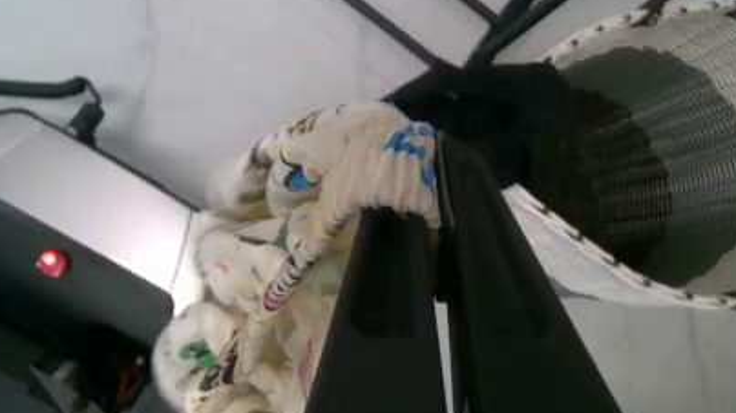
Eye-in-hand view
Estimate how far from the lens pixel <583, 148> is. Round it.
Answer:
41 inches
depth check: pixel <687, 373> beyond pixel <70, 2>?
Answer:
yep
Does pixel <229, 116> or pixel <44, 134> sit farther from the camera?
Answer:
pixel <229, 116>
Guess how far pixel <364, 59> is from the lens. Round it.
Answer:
40 inches
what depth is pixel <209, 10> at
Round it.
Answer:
37 inches
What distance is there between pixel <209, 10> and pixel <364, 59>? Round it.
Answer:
11 inches
